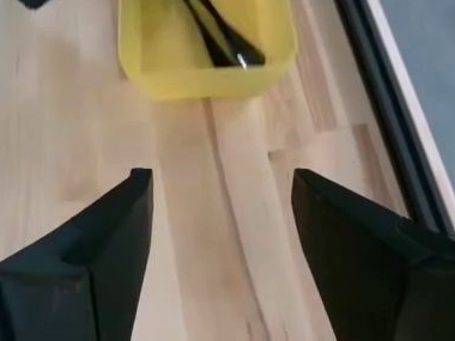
Query: Tell me how far the end effector's fingertips are from the yellow bin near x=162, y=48. Answer in a sentence.
Result: The distance from the fingertips to the yellow bin is 257 millimetres.
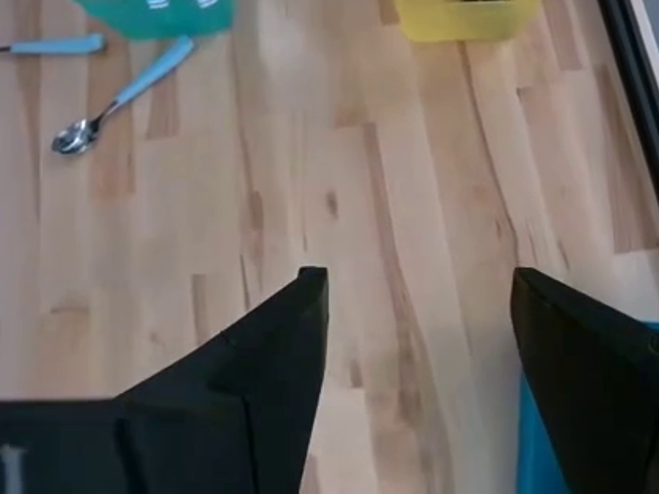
Query: Tell me how far the end effector's fingertips are from the yellow bin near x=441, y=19. Answer in a sentence.
Result: The distance from the fingertips to the yellow bin is 387 millimetres.
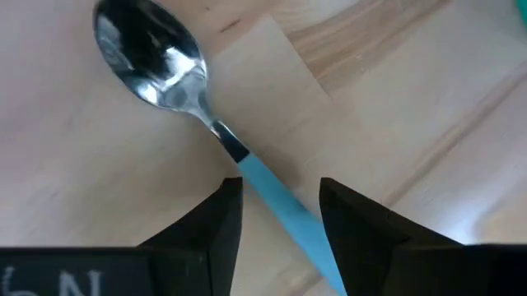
Query: Tell me how far the end effector's fingertips are from the light blue handle near x=302, y=225. Answer in a sentence.
Result: The distance from the fingertips to the light blue handle near x=302, y=225 is 17 millimetres.
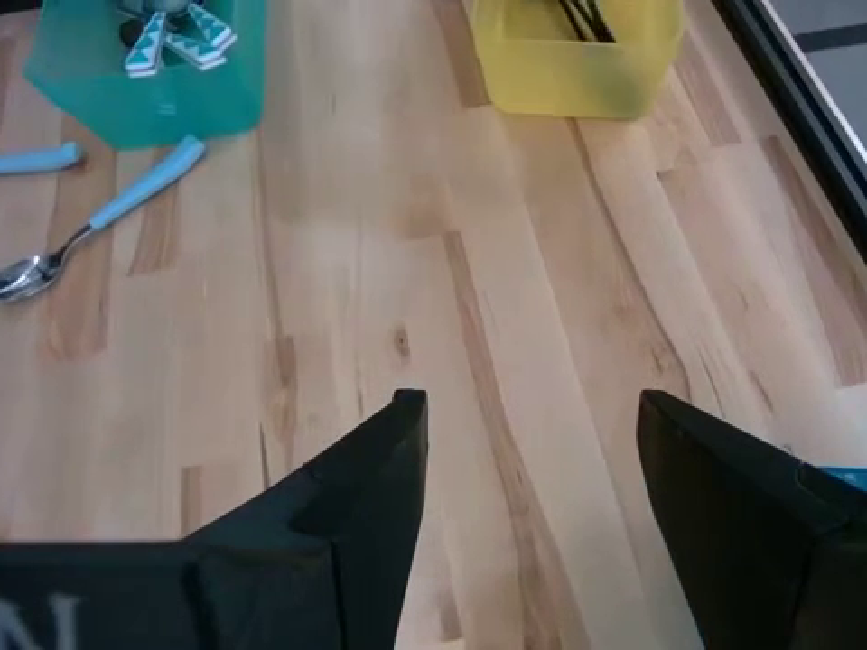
Query: Tell me how far the end effector's fingertips are from the silver spoon near x=27, y=277. Answer in a sentence.
Result: The distance from the fingertips to the silver spoon near x=27, y=277 is 384 millimetres.
